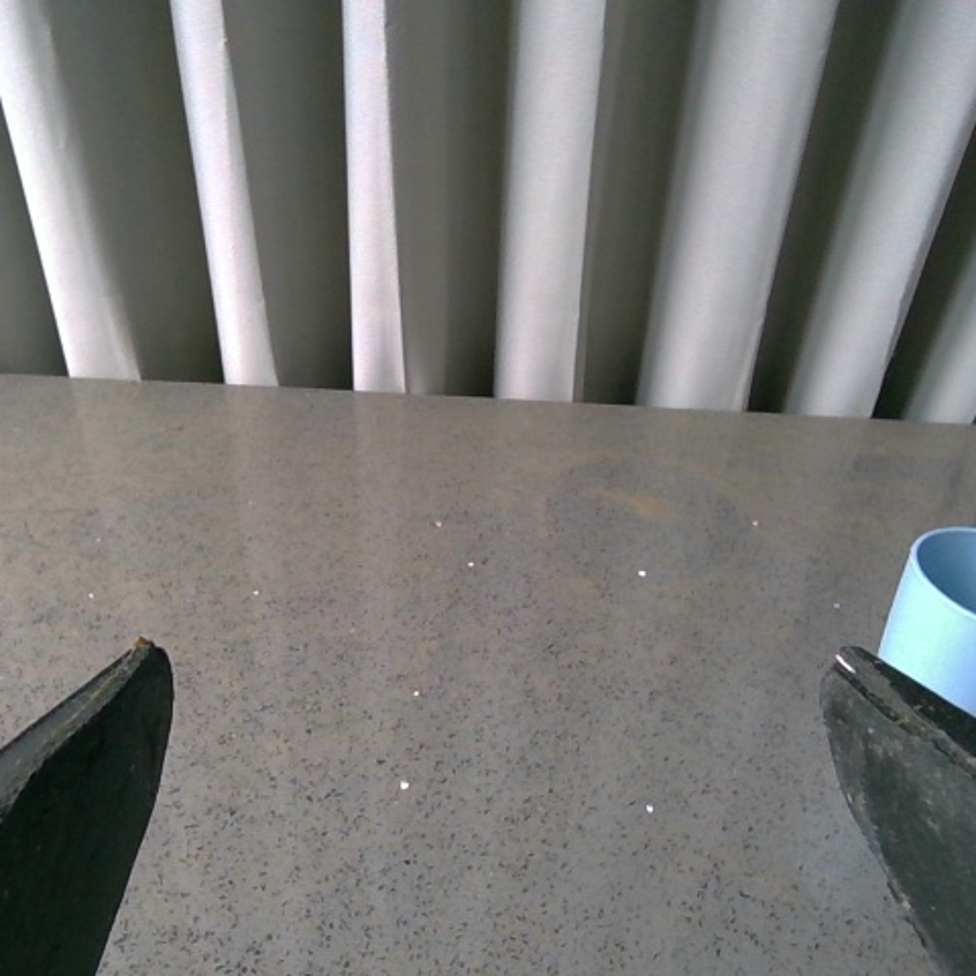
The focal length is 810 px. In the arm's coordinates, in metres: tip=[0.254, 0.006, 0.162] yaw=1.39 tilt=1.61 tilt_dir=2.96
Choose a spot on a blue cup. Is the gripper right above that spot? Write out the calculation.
Blue cup: pixel (974, 631)
Going straight down, the gripper lands: below the picture
Offset right in the picture ≈ 0.224 m
Offset up in the picture ≈ 0.186 m
Picture right, in the arm's axes = (cos(yaw), sin(yaw)) = (cos(1.39), sin(1.39)) = (0.180, 0.984)
Picture up, in the arm's axes = (-sin(yaw), cos(yaw)) = (-0.984, 0.180)
Move = offset right * picture right + offset up * picture up = 0.224 * (0.180, 0.984) + 0.186 * (-0.984, 0.180) = (-0.143, 0.254) m
Target = tip + move = (0.254, 0.006) + (-0.143, 0.254) = (0.111, 0.260) m
Length of the move = sqrt((-0.143)^2 + 0.254^2) = 0.291 m
Lined up (within 0.02 m)? 0.291 >= 0.02, so no
